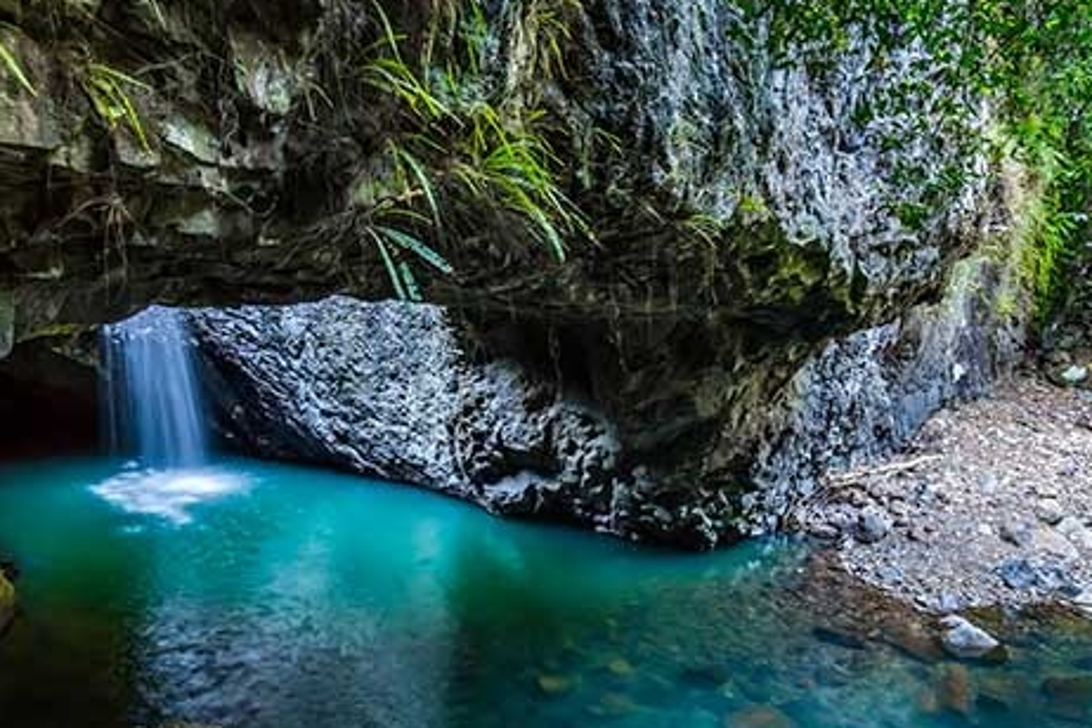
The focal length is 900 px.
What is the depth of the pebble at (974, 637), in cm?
585.9
